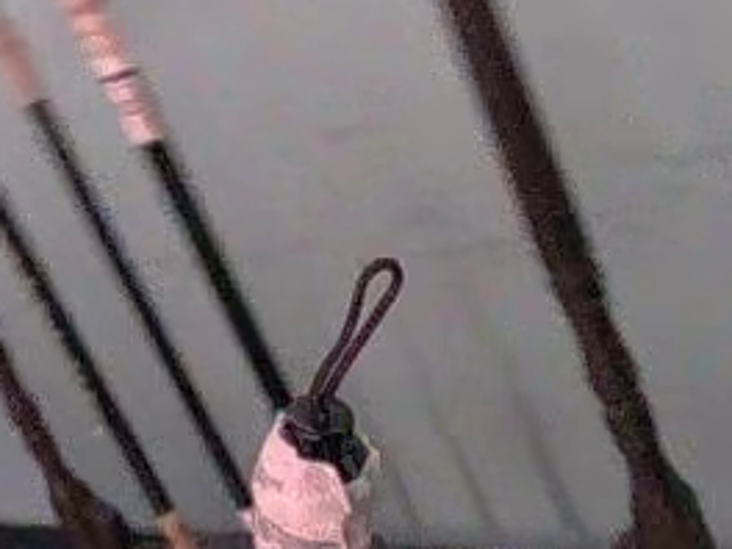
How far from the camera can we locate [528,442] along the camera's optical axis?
1.612ft

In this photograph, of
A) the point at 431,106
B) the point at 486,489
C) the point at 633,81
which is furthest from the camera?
the point at 486,489

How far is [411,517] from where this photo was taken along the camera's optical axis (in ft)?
1.834

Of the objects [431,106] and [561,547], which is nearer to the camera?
[431,106]

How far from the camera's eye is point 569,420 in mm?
473

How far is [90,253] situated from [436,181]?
8.81 inches

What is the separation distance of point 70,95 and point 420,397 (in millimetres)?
220

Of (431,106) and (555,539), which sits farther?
(555,539)

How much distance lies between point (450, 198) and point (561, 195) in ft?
0.564

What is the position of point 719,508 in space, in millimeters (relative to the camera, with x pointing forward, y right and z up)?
(459, 140, -93)

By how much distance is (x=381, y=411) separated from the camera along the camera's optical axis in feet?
1.739

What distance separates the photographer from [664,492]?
0.965 feet

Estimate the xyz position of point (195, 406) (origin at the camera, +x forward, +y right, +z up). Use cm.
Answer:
(36.1, -5.7, -4.3)

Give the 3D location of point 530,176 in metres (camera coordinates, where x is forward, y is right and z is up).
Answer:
(0.262, 0.038, 0.023)

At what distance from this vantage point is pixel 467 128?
41.7 centimetres

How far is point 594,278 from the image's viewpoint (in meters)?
0.275

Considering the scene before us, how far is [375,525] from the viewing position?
0.577m

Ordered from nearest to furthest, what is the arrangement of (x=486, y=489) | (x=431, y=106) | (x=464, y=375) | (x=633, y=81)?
(x=633, y=81)
(x=431, y=106)
(x=464, y=375)
(x=486, y=489)

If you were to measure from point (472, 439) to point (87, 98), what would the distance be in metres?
0.240

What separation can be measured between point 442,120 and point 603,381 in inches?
6.43

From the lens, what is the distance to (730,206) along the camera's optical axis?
0.383 metres

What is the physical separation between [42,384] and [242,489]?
33.5 cm

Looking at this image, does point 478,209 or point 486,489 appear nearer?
point 478,209
